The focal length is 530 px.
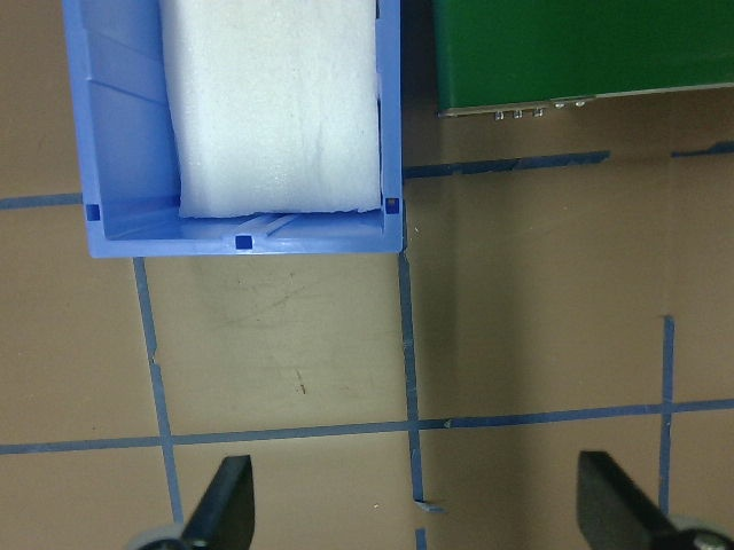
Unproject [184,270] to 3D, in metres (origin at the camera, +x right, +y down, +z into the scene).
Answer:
(-0.170, -0.006, 0.487)

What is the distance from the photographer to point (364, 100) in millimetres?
421

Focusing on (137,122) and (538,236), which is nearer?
(137,122)

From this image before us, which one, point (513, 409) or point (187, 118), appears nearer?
point (187, 118)

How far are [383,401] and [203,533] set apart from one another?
1.332 ft

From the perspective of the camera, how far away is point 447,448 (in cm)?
51.6

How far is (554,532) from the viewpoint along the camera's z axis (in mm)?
532

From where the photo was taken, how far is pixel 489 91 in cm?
38.1

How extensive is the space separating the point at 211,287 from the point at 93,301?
11.2 centimetres

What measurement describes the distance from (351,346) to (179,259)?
177mm

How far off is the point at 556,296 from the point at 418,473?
21.8 cm

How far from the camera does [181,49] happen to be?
41.7 centimetres

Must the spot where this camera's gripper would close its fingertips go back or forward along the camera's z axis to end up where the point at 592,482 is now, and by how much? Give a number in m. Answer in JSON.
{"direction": "back", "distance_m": 0.025}

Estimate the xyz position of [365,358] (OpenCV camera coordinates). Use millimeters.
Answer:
(-5, 76, 500)

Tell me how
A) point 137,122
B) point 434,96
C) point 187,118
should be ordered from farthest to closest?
point 434,96
point 187,118
point 137,122

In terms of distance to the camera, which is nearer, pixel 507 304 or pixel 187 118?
pixel 187 118

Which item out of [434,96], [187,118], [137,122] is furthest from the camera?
[434,96]

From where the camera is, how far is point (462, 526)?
0.532 metres

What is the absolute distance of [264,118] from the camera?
0.426 meters

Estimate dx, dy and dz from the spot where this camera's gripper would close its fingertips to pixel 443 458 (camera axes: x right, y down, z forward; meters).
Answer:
(0.059, 0.120, 0.358)

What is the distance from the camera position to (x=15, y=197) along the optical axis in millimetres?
477

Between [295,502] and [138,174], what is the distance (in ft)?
1.133

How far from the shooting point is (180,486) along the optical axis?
20.83 inches

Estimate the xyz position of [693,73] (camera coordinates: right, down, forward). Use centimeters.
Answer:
(23.1, -14.5, 37.8)

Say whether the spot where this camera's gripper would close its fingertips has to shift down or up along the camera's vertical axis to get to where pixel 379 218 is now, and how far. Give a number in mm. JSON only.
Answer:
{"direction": "up", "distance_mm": 105}

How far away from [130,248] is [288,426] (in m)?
0.250

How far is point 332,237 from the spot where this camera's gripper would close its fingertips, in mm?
200
